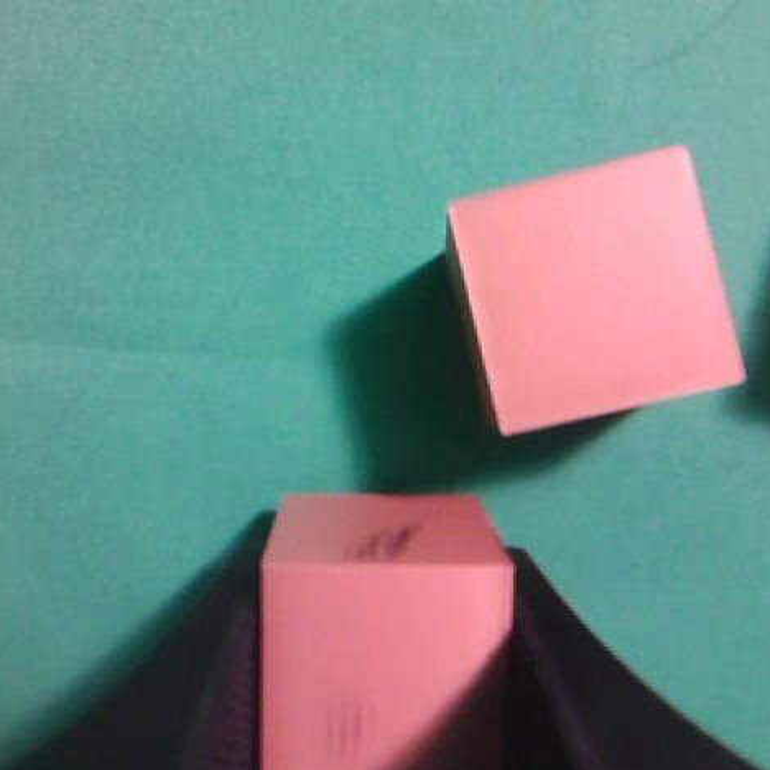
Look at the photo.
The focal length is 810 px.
Can the hand, opened 2.6 inches, get around the cube located at (589, 287)? Write 1 for yes and 0 for no. Answer: 1
Tell me how far into the scene the cube located at (589, 287) sits, measured from the camera. Roughly is fine. Answer: Approx. 4 inches.
